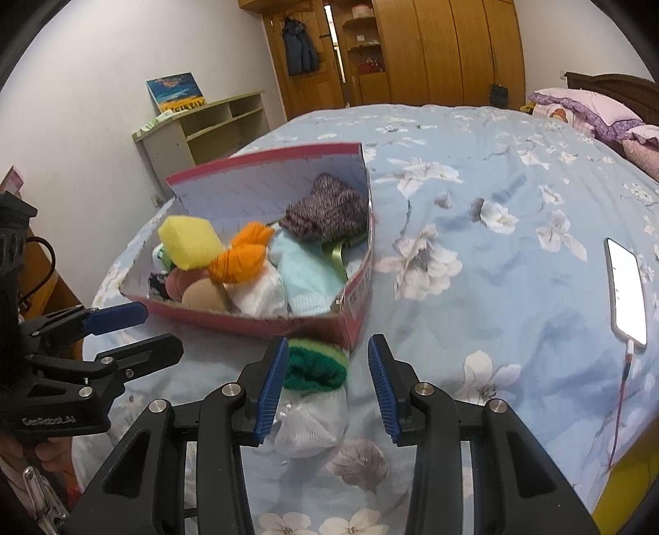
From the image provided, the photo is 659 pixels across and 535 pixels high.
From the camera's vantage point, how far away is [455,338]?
0.164 meters

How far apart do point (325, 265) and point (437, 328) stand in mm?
103

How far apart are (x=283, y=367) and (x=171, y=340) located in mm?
72

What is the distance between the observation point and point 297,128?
834 mm

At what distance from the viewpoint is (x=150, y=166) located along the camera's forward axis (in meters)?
1.222

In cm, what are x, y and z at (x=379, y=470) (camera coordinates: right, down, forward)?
(3.2, 12.5, 12.6)

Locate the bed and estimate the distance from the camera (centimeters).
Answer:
(494, 264), 19.9 centimeters

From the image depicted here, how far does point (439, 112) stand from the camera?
0.842 meters

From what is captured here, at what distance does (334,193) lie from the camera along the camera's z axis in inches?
8.70

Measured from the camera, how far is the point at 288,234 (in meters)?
0.229

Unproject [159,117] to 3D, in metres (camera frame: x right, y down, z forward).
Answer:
(-1.045, -0.979, 1.057)

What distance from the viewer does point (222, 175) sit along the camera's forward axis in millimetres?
273

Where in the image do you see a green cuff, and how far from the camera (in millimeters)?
(316, 366), 147 millimeters

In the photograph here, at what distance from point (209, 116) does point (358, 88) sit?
1.890 meters

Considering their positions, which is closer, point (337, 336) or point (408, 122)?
point (337, 336)

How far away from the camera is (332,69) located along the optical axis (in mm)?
2335

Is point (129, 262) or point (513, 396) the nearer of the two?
point (513, 396)

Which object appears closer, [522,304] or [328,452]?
[328,452]

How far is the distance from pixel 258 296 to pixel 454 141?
56.7cm
